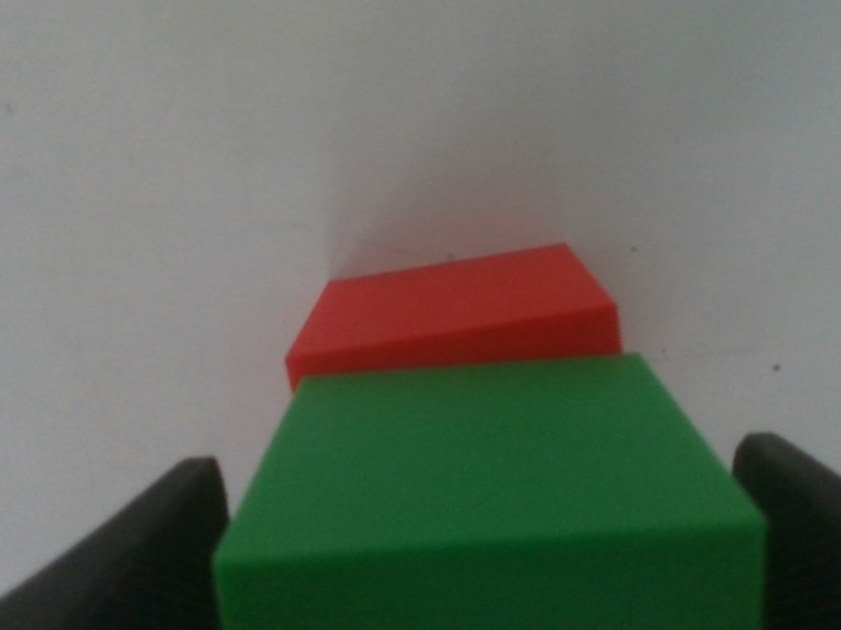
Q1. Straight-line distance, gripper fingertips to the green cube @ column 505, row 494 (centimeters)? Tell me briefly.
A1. Estimated at 2.8 cm.

